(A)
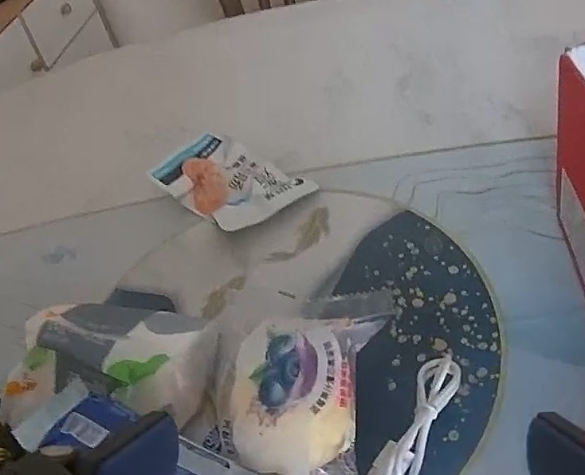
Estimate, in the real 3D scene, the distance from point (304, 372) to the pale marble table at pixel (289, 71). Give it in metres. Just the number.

0.340

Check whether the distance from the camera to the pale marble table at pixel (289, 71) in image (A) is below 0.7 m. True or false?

True

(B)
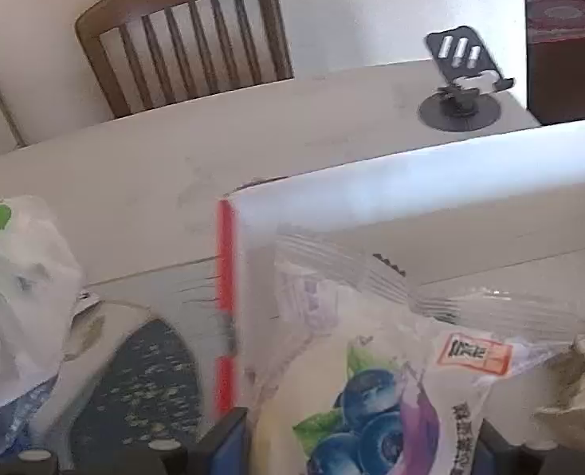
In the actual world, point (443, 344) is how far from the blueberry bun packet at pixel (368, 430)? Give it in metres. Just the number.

0.024

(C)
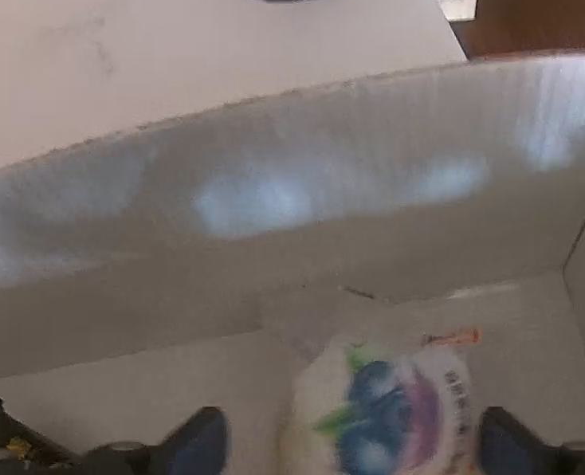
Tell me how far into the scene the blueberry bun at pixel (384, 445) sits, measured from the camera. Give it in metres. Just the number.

0.143

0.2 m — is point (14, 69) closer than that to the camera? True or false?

False

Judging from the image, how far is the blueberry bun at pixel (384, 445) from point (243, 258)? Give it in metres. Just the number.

0.065

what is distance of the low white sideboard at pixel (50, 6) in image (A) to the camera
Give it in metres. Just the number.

1.064

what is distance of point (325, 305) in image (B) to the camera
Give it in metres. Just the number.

0.134

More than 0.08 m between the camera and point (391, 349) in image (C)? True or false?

True

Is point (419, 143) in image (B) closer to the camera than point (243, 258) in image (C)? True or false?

False

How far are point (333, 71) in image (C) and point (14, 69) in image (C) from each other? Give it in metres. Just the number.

0.200

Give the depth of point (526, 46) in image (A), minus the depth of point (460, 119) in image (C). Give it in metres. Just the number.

0.327

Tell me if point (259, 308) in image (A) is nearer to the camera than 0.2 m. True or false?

False

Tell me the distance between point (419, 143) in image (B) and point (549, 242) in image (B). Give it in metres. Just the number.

0.189

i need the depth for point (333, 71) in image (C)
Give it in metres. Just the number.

0.274

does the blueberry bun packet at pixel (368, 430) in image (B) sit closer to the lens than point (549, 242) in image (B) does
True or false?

True

